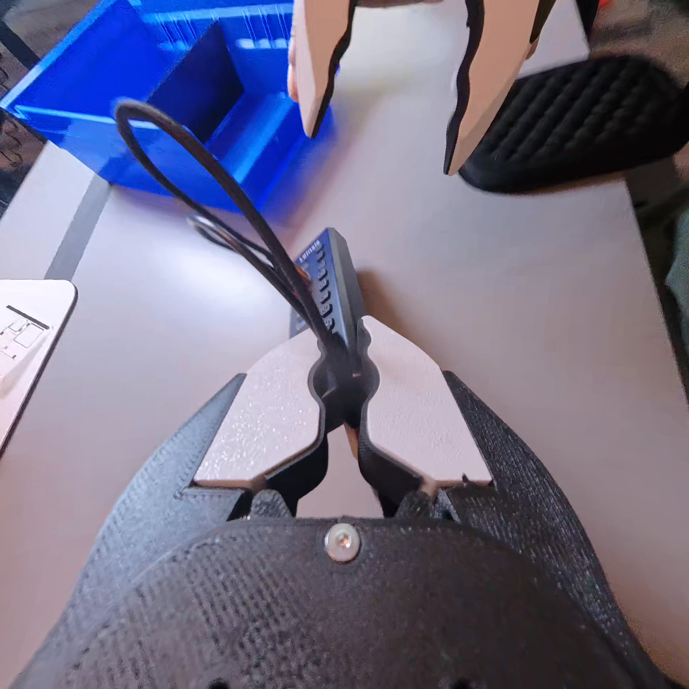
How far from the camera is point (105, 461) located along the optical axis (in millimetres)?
251

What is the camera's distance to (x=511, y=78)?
133 mm

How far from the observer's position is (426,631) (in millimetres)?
41

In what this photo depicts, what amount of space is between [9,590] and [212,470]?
33.4cm

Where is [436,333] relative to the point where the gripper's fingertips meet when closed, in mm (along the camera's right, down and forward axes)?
(73, 0, 83)

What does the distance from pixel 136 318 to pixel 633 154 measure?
1.539 ft

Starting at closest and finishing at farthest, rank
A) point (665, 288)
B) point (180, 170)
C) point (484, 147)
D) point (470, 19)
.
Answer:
point (470, 19)
point (665, 288)
point (484, 147)
point (180, 170)

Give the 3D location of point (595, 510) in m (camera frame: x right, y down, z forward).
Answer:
(0.147, 0.097, 0.169)

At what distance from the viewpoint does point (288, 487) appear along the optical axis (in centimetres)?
6.9

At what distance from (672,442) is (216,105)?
544 mm

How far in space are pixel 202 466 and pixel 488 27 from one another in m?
0.20

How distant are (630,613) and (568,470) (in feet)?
0.23

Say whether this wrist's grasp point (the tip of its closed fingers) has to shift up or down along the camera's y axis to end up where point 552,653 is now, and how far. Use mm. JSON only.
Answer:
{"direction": "down", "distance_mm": 51}

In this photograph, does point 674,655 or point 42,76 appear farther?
point 42,76

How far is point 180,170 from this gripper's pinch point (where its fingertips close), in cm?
26.0

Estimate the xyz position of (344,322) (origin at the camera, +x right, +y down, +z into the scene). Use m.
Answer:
(0.000, -0.011, 0.141)

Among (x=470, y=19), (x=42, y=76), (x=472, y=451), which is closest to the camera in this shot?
(x=472, y=451)

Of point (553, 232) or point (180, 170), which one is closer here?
point (553, 232)

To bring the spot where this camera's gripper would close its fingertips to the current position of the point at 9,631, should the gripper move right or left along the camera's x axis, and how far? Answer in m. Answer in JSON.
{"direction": "left", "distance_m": 0.253}

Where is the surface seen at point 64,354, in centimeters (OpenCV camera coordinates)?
(-29.5, 1.0, 30.4)

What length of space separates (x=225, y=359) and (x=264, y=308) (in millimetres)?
58

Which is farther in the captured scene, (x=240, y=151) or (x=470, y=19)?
(x=240, y=151)

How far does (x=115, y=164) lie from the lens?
12.96 inches

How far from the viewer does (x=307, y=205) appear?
0.30 m

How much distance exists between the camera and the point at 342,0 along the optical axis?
0.393 ft

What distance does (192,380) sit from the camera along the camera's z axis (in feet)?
0.85

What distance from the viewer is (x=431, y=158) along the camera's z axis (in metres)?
0.29
